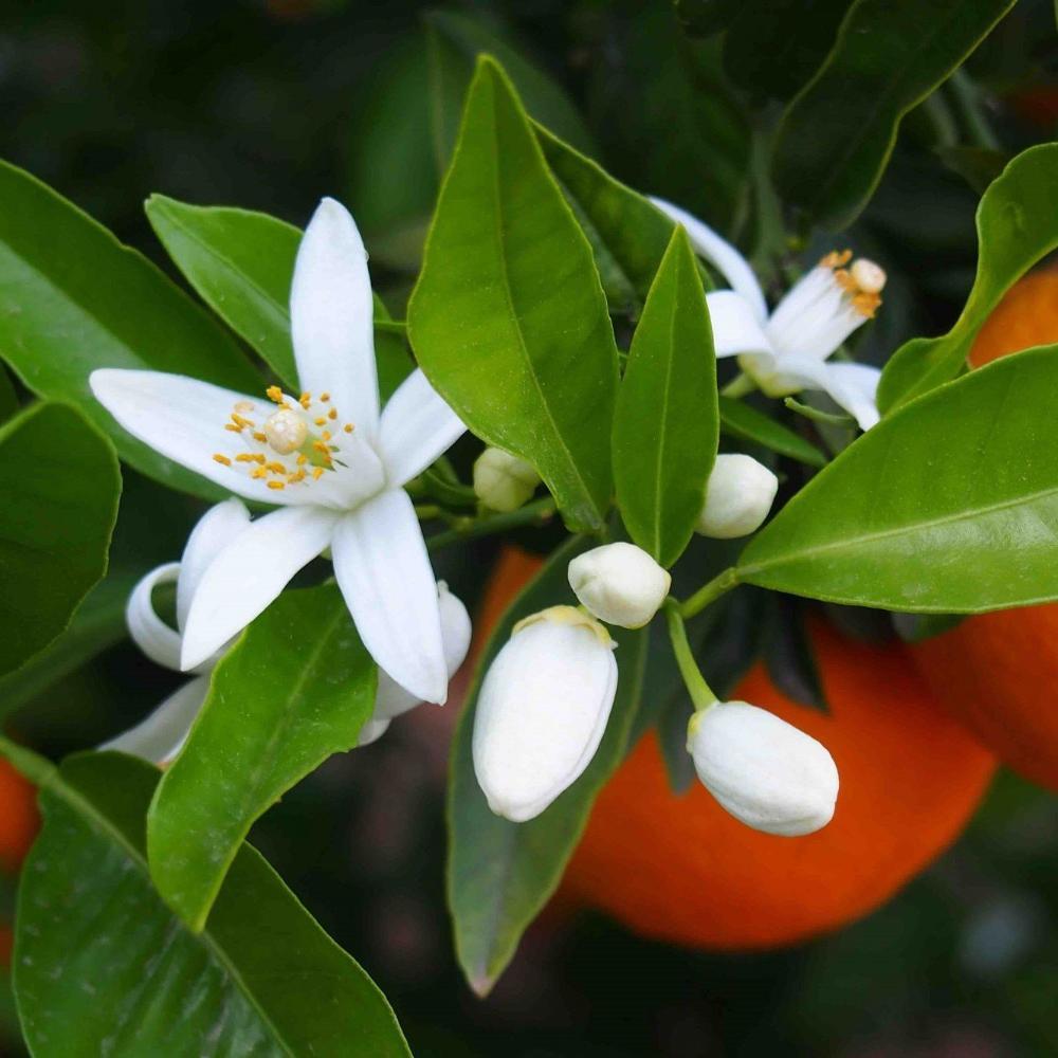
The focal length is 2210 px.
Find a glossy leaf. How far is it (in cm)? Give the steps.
Position in the image: (516, 307)
Endpoints: (478, 66), (570, 526)
Span in pixels = sqrt((570 - 478)^2 + (526 - 66)^2) = 469 px
Actual span ≈ 3.4 cm
Depth = focal length * actual span / span in pixels = 2210 * 3.4 / 469 = 16.0 cm
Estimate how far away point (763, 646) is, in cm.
22.1
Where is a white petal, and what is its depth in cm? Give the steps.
Position in the image: (334, 316)
Endpoints: (322, 202), (366, 439)
Span in pixels = sqrt((366 - 322)^2 + (439 - 202)^2) = 241 px
Actual span ≈ 1.9 cm
Depth = focal length * actual span / span in pixels = 2210 * 1.9 / 241 = 17.4 cm
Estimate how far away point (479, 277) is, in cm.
15.6
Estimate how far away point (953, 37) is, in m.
0.190
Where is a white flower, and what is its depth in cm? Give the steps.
Position in the image: (310, 470)
Endpoints: (318, 207), (407, 690)
Span in pixels = sqrt((407 - 318)^2 + (690 - 207)^2) = 491 px
Actual span ≈ 3.8 cm
Depth = focal length * actual span / span in pixels = 2210 * 3.8 / 491 = 17.1 cm
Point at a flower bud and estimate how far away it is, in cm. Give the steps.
Position in the image: (543, 710)
Endpoints: (505, 816), (579, 610)
Span in pixels = sqrt((579 - 505)^2 + (816 - 610)^2) = 219 px
Actual span ≈ 1.5 cm
Depth = focal length * actual span / span in pixels = 2210 * 1.5 / 219 = 15.1 cm
